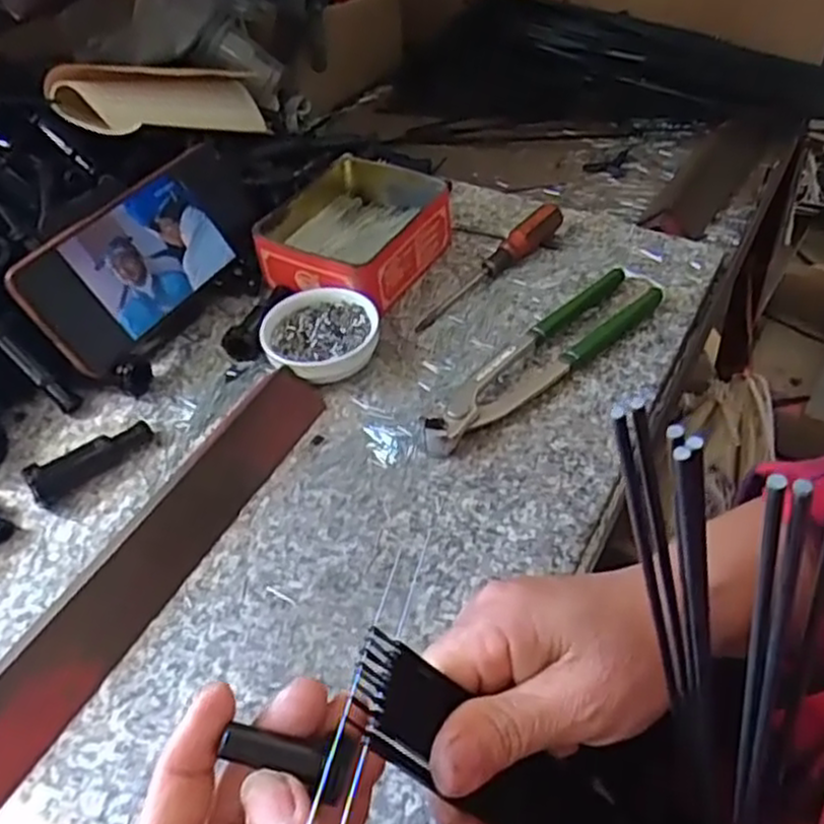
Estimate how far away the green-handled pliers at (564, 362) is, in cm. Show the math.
Edge pixels: (427, 450), (652, 282)
True span across the line of sight ≈ 17.6 cm
Span in pixels = √((652 − 427)² + (450 − 282)²) = 281 px
Focal length ≈ 750 px
Depth = focal length × true span / span in pixels = 750 × 17.6 / 281 = 47.0 cm
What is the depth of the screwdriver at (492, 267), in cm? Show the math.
Edge pixels: (416, 333), (561, 209)
True span across the line of sight ≈ 13.6 cm
Span in pixels = √((561 − 416)² + (333 − 209)²) = 191 px
Depth = focal length × true span / span in pixels = 750 × 13.6 / 191 = 53.4 cm
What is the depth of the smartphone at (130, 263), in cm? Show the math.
Edge pixels: (42, 334), (244, 185)
True span across the line of sight ≈ 16.0 cm
Span in pixels = √((244 − 42)² + (334 − 185)²) = 251 px
Depth = focal length × true span / span in pixels = 750 × 16.0 / 251 = 47.8 cm
